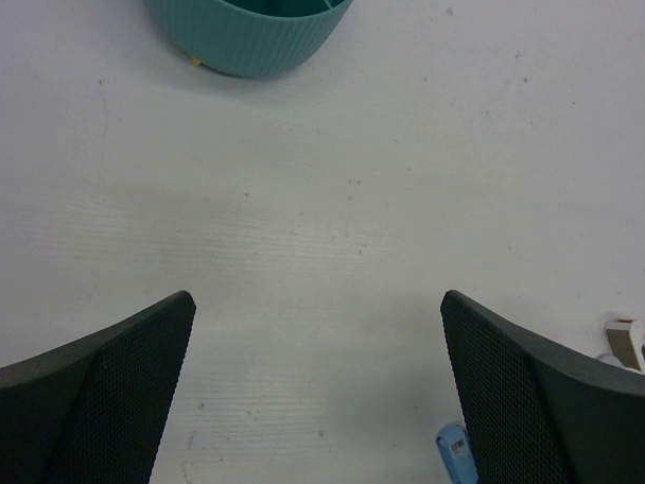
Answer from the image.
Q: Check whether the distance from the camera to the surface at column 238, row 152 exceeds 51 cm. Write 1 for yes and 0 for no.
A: 0
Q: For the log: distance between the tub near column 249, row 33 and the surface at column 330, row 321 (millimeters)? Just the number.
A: 208
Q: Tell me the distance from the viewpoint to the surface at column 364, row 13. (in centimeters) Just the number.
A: 37.1
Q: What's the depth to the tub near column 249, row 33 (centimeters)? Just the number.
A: 25.0
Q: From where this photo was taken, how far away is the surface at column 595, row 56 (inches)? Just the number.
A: 18.7
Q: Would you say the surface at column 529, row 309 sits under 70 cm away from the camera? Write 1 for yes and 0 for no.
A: 1
